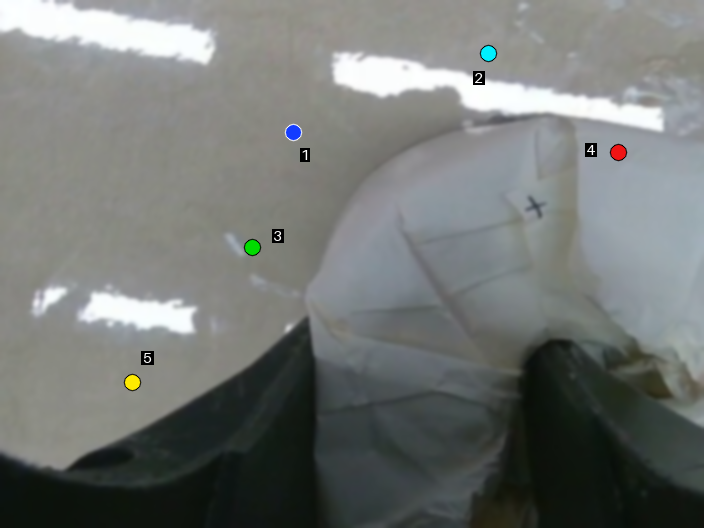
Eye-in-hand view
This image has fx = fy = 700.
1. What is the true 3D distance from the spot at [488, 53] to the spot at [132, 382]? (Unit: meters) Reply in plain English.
Straight-line distance, the spot at [488, 53] to the spot at [132, 382]: 0.165 m.
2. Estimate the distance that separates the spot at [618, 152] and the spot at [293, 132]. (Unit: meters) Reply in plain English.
Measured point to point, the spot at [618, 152] and the spot at [293, 132] are 0.136 m apart.
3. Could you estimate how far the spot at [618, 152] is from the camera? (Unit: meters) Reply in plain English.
The spot at [618, 152] appears at a camera distance of 0.112 m.
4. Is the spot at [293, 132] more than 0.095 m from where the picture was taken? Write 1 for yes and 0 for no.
1
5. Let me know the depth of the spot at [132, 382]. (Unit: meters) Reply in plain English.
From where the picture was taken, the spot at [132, 382] is about 0.252 m away.
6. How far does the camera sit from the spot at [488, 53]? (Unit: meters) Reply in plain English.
The camera is separated from the spot at [488, 53] by 0.218 m.
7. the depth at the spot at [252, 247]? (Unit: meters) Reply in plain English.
The spot at [252, 247] is at a depth of 0.238 m.
